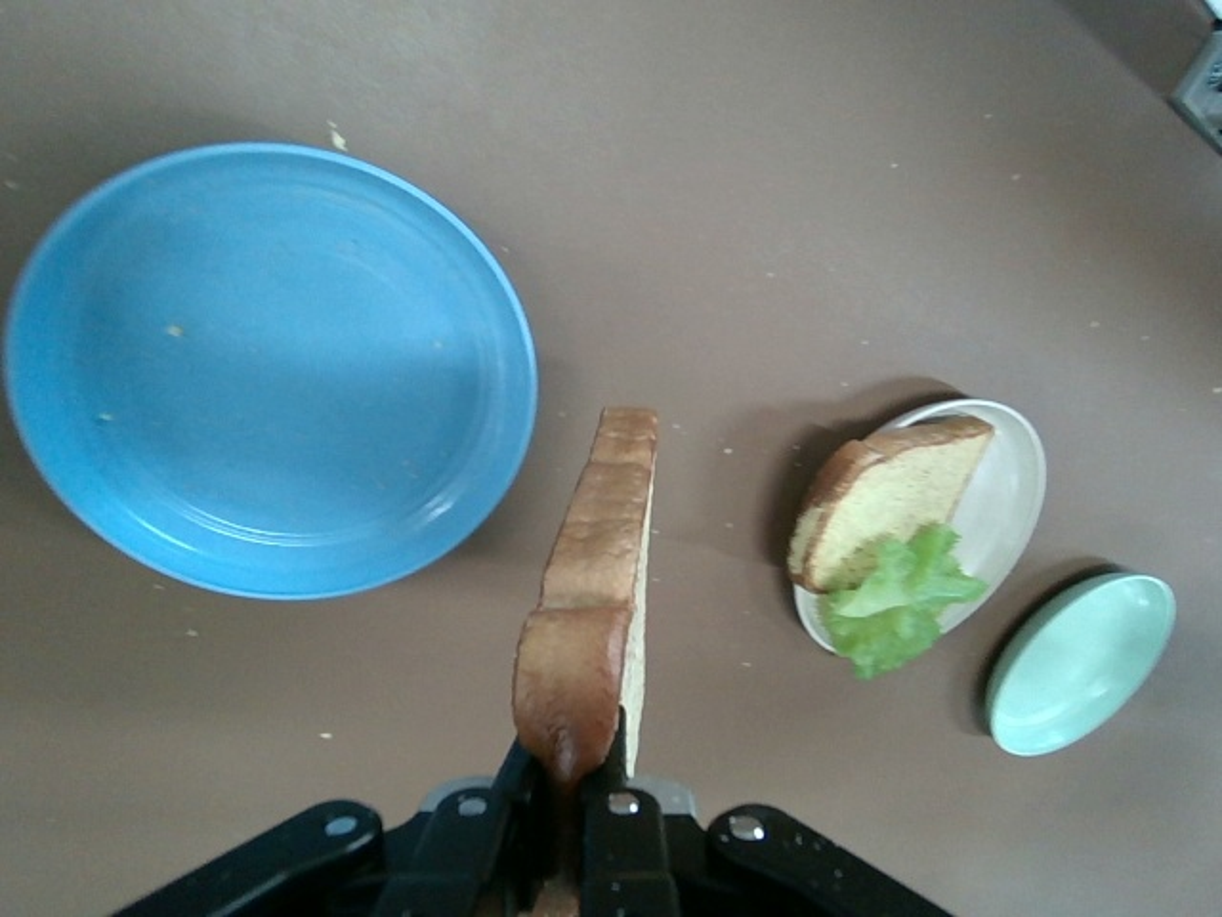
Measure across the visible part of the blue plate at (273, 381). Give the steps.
Physical size ≈ 19.3 cm
Edges: (271, 144), (271, 597)
Apparent size = 597 - 144 = 453 px
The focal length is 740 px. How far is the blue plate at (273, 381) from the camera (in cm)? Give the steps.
Depth = focal length × physical size / apparent size = 740 × 19.3 / 453 = 31.5 cm
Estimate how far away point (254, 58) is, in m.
0.268
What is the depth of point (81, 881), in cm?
39.8
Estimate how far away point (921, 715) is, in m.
0.624
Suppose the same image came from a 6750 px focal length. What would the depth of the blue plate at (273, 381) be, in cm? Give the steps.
Depth = focal length × physical size / apparent size = 6750 × 19.3 / 453 = 287.6 cm
